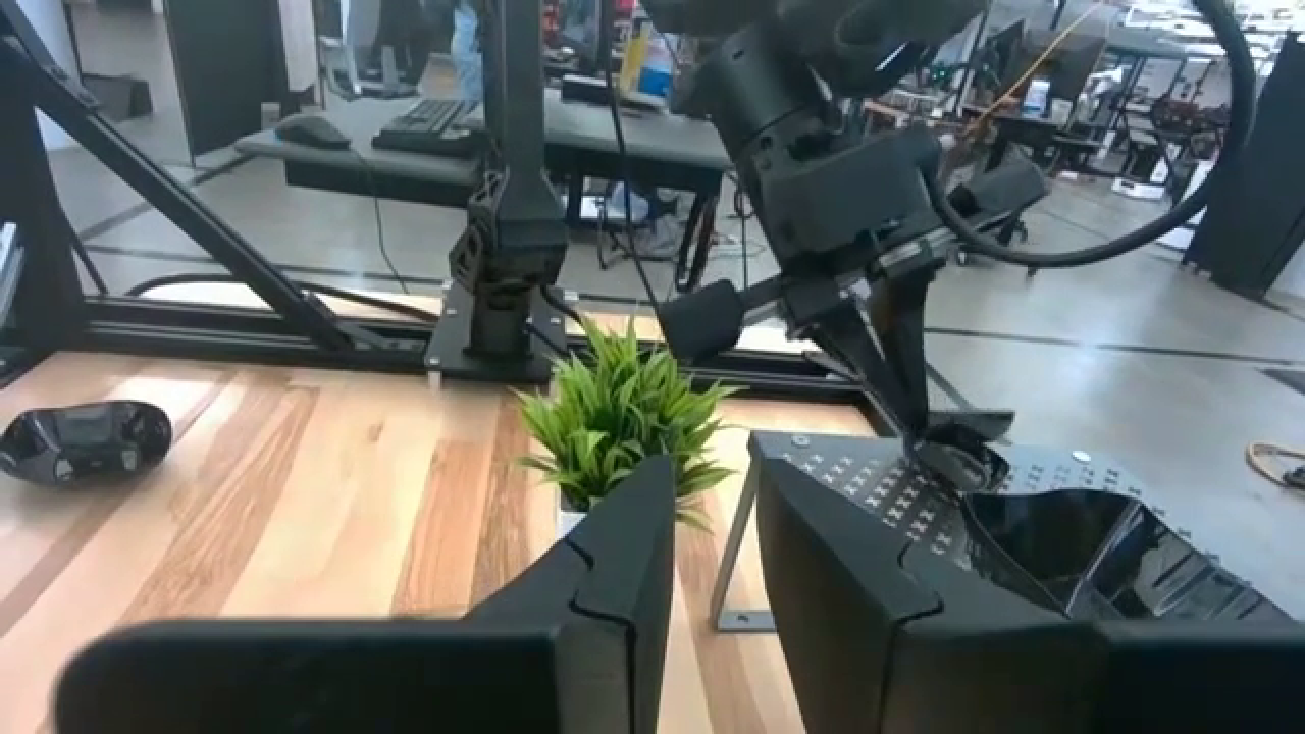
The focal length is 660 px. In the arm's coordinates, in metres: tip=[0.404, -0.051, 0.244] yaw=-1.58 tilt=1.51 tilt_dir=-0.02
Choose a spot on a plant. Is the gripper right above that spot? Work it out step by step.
Plant: at (622, 414)
Going straight down, the gripper lands: below the image
Error right in the image: about -0.009 m
Error up in the image: about 0.224 m
Image right, in the arm's axes = (cos(yaw), sin(yaw)) = (cos(-1.58), sin(-1.58)) = (-0.009, -1.000)
Image up, in the arm's axes = (-sin(yaw), cos(yaw)) = (1.000, -0.009)
Move = error right * image right + error up * image up = -0.009 * (-0.009, -1.000) + 0.224 * (1.000, -0.009) = (0.224, 0.007) m
Goal = tip + move = (0.404, -0.051) + (0.224, 0.007) = (0.628, -0.044) m
Length of the move = sqrt(0.224^2 + 0.007^2) = 0.224 m
Lined up (within 0.02 m)? 0.224 >= 0.02, so no
